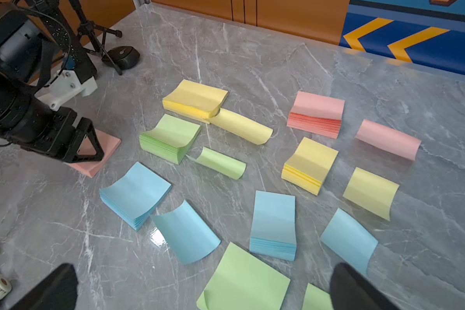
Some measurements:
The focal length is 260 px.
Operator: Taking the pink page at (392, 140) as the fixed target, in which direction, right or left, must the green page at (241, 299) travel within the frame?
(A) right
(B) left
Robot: (A) right
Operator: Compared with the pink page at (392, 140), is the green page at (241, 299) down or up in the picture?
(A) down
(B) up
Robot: (A) down
